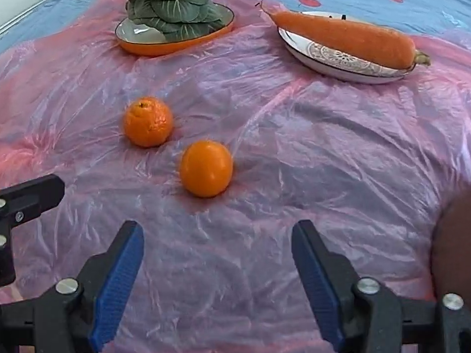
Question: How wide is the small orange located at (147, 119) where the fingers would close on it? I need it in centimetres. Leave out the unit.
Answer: 4.4

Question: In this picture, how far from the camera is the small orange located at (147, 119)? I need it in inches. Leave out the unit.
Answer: 10.0

